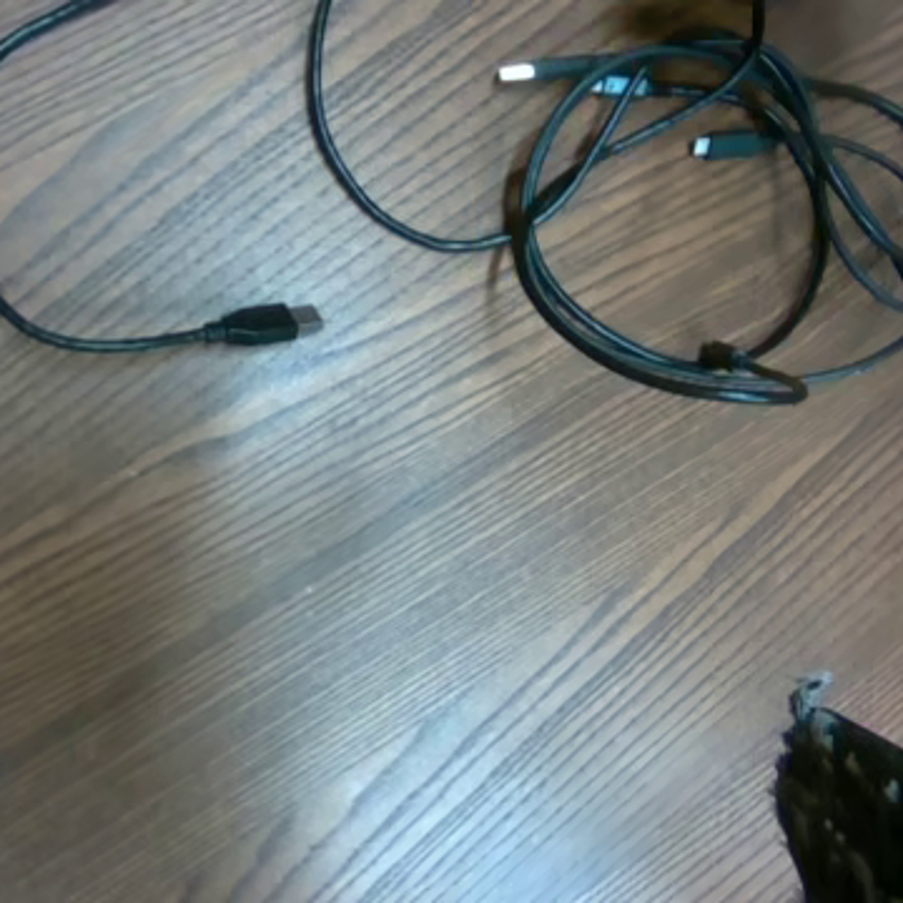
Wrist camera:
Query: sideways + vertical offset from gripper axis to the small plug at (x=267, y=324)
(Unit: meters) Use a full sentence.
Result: The alignment correction needed for the small plug at (x=267, y=324) in gripper coordinates is 0.05 m to the left and 0.03 m down.
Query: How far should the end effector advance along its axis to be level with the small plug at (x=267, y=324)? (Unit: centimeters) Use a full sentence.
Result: The approach depth from the fingertips to the small plug at (x=267, y=324) is about 25 cm.
